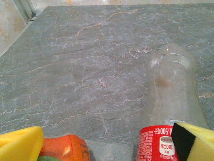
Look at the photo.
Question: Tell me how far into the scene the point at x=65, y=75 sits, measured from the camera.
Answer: 227 mm

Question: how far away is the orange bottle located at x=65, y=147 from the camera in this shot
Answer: 108 mm

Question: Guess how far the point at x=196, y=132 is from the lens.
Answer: 72 mm

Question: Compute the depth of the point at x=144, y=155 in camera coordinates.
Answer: 114 mm

